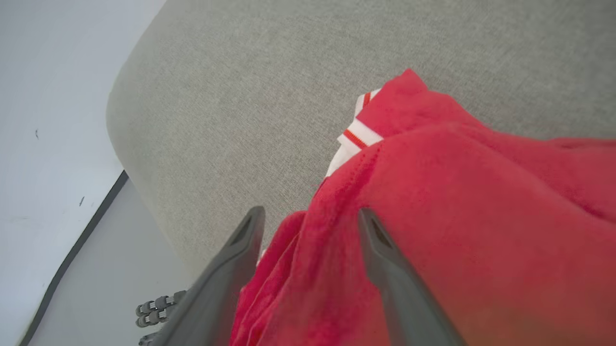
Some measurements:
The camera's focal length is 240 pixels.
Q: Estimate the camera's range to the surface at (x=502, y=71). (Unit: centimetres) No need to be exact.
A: The surface at (x=502, y=71) sits about 13 cm away.
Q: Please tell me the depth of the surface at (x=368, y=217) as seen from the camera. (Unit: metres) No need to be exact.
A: Approximately 0.10 m.
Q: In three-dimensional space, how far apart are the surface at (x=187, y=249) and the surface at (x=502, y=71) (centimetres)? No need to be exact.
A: It's about 26 cm.
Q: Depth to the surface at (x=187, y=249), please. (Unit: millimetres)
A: It's 207 mm away.
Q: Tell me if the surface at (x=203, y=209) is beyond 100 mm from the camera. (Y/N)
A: Y
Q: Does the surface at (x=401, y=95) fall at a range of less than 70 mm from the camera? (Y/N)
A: N
